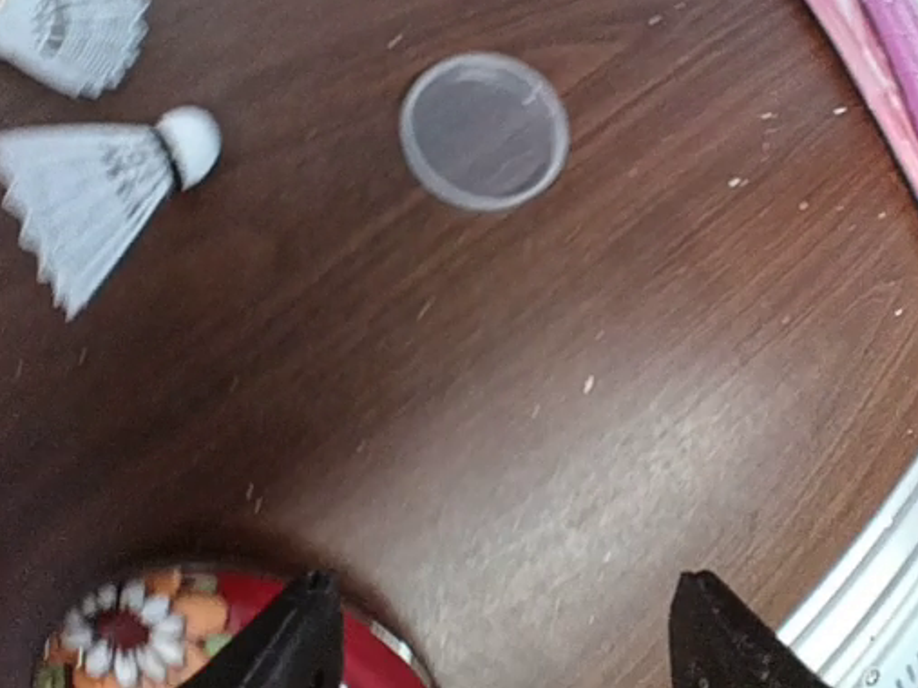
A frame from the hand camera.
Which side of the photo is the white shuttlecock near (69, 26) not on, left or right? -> right
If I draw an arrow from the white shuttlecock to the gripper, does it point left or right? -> right
